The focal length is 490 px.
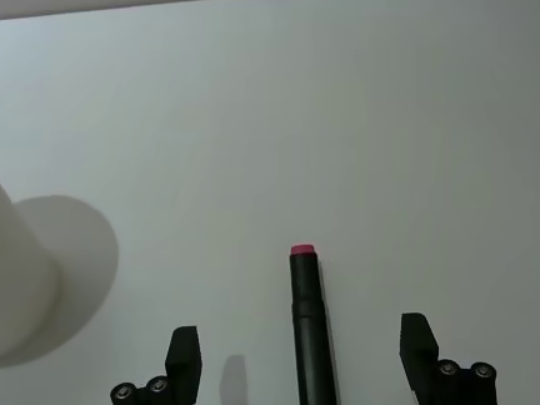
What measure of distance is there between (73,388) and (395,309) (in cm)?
17.5

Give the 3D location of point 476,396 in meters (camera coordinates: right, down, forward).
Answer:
(0.056, 0.053, 0.132)

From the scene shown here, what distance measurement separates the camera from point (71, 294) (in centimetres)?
28.5

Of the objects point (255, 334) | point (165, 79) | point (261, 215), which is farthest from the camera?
point (165, 79)

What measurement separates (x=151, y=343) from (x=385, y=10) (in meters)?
0.30

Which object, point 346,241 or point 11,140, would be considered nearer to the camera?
point 346,241

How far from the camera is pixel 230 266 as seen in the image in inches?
11.38

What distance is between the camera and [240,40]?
1.256 ft

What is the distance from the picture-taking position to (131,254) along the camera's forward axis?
0.30 metres

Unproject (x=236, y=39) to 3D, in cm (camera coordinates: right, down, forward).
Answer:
(-2.6, -12.8, 38.4)

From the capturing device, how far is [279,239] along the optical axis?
0.30m

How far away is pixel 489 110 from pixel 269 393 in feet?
0.79

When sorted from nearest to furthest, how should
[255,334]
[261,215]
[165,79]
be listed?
[255,334] → [261,215] → [165,79]

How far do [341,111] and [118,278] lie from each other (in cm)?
18.3

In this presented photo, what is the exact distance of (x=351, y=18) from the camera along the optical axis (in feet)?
1.27

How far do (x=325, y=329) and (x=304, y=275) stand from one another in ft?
0.10

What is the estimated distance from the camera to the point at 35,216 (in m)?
0.31

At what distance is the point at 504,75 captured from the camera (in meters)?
0.35

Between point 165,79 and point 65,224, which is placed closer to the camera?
point 65,224

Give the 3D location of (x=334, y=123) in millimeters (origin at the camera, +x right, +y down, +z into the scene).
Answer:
(45, -55, 339)

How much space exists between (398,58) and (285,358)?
0.769 feet

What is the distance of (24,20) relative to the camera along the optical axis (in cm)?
41.3

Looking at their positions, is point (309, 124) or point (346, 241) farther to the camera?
point (309, 124)
